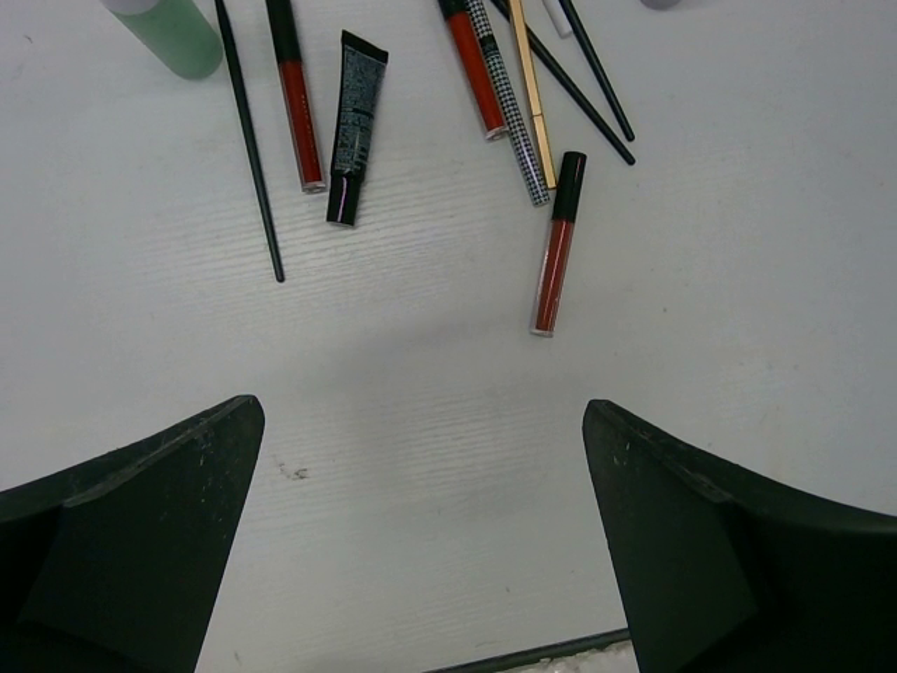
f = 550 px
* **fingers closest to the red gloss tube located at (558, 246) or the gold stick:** red gloss tube
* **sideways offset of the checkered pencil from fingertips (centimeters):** 5.1 right
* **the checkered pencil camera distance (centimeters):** 29.9
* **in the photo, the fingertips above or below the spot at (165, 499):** above
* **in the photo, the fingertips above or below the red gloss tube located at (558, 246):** below
